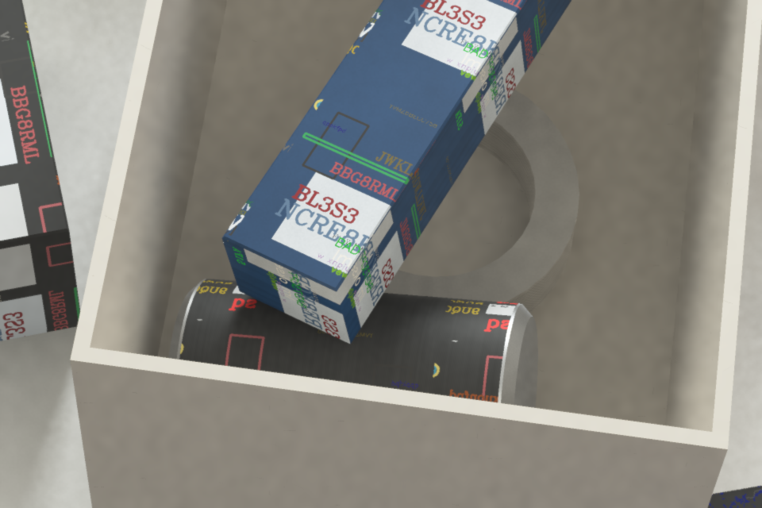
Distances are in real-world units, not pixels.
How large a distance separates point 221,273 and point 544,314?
0.404ft

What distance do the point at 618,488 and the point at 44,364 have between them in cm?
25.8

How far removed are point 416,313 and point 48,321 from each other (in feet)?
0.502

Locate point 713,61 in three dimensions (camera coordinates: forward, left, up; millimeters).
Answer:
(1005, -123, 71)

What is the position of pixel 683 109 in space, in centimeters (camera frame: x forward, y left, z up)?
(106.8, -11.9, 5.7)

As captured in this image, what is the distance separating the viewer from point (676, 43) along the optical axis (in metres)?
1.083

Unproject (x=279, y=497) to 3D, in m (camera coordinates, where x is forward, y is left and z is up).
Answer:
(0.889, 0.033, -0.080)

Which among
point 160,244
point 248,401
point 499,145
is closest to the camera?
point 248,401

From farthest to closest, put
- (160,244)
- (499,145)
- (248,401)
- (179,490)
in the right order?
1. (499,145)
2. (160,244)
3. (179,490)
4. (248,401)

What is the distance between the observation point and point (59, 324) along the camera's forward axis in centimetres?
101.1

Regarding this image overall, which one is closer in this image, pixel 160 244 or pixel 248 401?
pixel 248 401

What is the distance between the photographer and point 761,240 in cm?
104.4

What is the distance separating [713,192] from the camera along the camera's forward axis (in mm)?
927

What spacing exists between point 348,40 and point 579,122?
3.84 inches

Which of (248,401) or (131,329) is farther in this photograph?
(131,329)

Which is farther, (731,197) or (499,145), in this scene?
(499,145)

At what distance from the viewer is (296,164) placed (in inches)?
36.28

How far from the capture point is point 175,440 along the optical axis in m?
0.861

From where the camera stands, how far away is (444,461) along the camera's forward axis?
2.780 ft

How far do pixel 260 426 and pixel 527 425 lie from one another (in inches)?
3.38

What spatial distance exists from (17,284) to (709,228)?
0.818ft

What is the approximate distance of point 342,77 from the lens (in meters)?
0.937

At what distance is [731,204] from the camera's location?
85.4 cm
